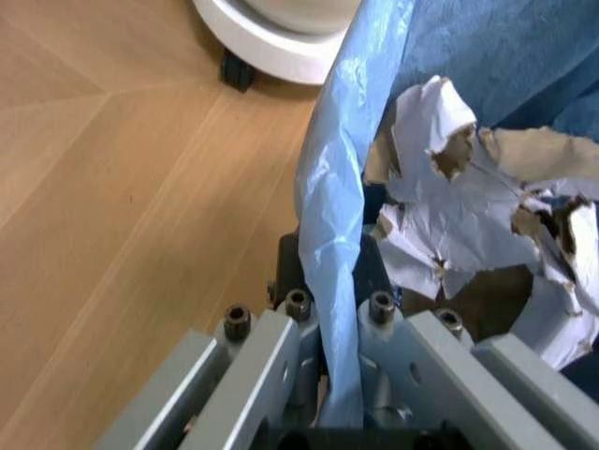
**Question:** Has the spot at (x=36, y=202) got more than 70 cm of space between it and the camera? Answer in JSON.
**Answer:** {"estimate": false}

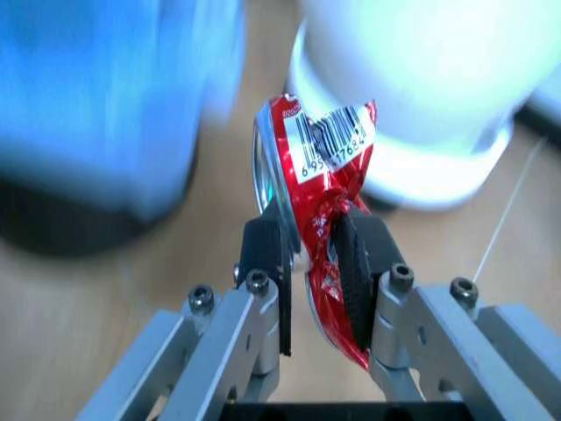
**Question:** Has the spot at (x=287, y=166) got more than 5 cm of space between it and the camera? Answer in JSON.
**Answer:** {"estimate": true}

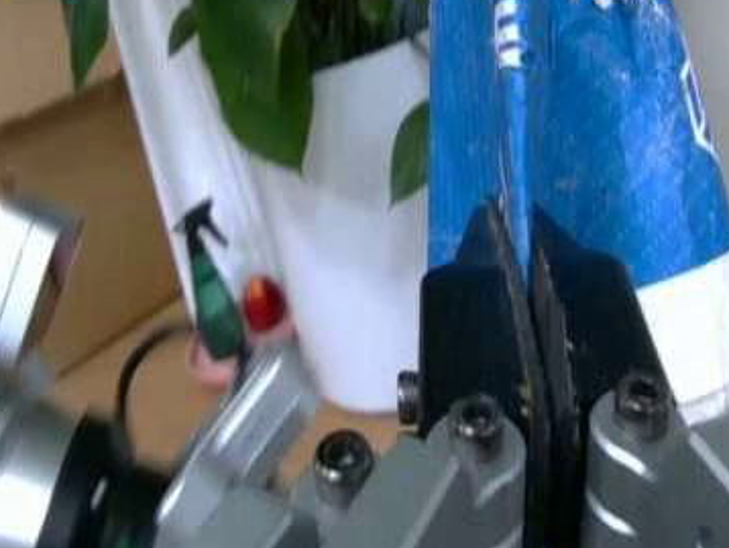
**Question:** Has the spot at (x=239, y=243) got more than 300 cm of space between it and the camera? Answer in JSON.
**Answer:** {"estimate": false}

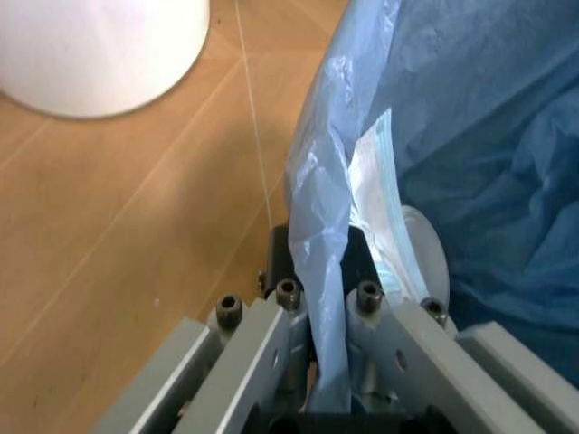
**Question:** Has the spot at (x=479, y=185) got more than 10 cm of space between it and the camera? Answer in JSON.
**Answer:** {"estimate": true}

